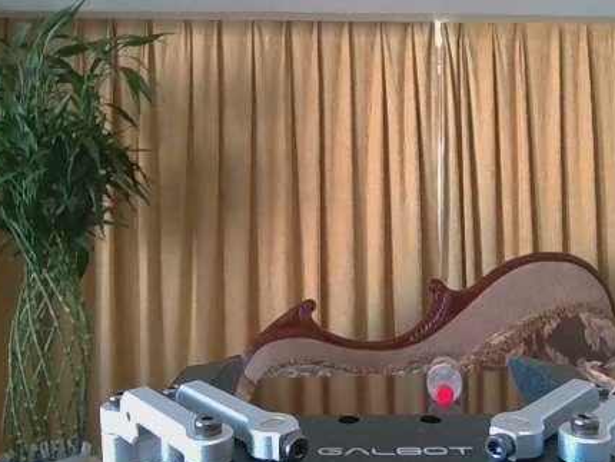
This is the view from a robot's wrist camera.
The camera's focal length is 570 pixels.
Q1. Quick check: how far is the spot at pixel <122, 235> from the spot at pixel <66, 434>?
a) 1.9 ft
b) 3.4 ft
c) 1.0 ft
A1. b

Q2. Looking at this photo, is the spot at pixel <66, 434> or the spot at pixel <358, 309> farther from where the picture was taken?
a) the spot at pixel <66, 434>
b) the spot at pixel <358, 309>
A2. b

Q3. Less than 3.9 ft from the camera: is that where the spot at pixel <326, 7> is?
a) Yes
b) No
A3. b

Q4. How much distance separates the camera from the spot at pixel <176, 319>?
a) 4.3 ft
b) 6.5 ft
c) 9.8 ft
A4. c

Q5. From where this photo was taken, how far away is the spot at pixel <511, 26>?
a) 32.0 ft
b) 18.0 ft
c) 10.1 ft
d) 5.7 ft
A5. c

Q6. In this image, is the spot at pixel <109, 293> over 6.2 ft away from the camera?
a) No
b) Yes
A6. b

